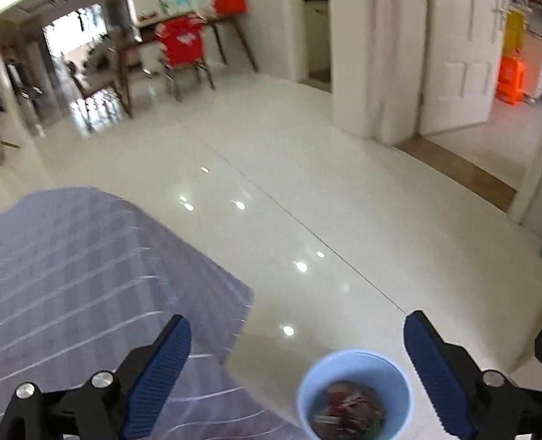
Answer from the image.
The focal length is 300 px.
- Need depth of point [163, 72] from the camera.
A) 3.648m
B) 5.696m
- A
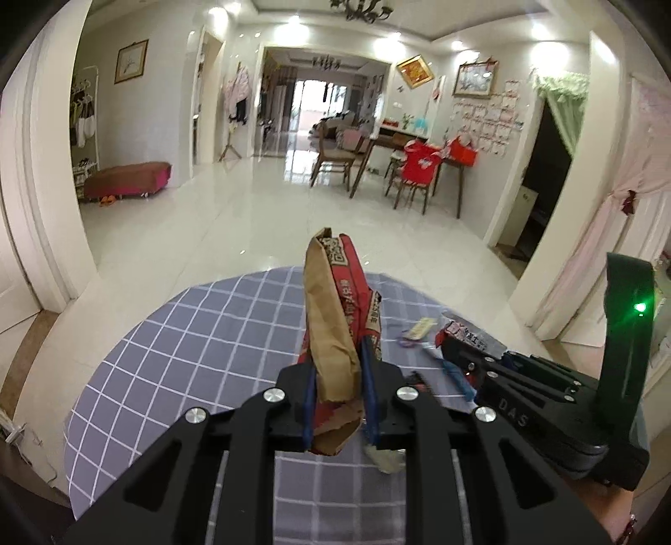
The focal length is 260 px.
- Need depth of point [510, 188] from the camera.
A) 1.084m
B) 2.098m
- B
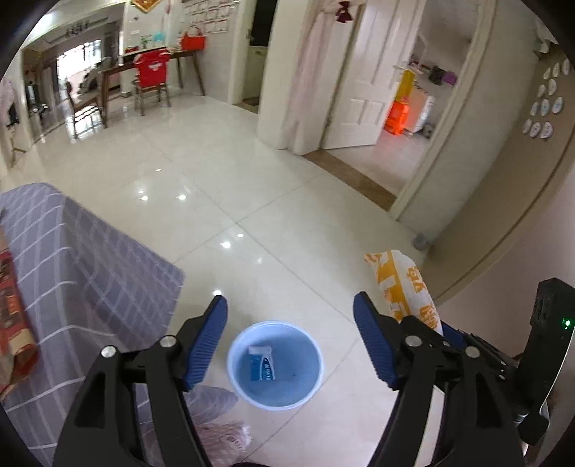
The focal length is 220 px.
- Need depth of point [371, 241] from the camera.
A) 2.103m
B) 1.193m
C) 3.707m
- B
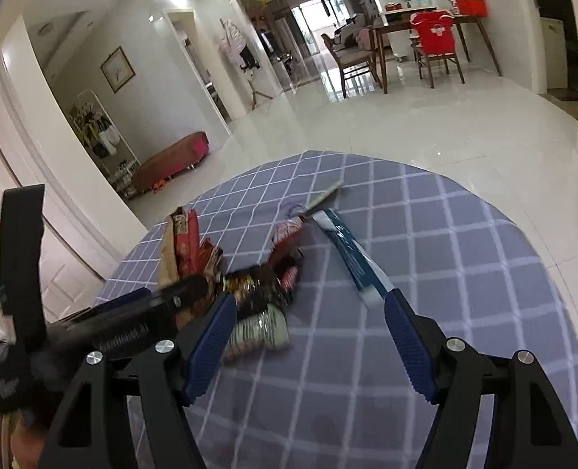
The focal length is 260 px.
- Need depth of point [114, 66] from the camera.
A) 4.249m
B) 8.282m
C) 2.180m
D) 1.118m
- C
